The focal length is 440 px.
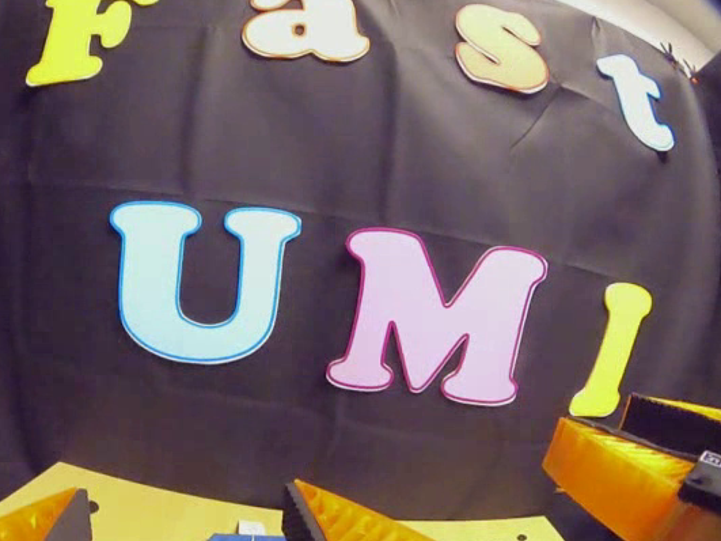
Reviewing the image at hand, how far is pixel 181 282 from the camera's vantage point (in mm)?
385

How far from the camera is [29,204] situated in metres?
0.358

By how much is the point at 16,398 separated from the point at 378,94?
57.3 cm

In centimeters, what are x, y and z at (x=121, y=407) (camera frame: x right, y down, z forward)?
(-24.5, 16.7, 38.7)

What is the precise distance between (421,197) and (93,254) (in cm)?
33.5

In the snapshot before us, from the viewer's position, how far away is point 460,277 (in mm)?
440

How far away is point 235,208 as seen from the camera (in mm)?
392

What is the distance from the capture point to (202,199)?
1.264 feet

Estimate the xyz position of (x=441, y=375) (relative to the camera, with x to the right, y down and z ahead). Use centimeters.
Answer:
(9.2, 12.0, 44.6)

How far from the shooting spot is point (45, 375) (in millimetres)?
373

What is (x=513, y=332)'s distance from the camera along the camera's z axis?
0.454 meters

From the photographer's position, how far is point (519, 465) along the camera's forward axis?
1.546ft

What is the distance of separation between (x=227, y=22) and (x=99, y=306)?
14.67 inches

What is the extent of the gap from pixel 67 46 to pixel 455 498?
2.519ft

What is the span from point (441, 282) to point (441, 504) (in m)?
0.312

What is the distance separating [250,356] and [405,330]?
0.156m

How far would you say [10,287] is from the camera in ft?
1.185

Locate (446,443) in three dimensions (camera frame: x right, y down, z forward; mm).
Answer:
(113, 212, 459)
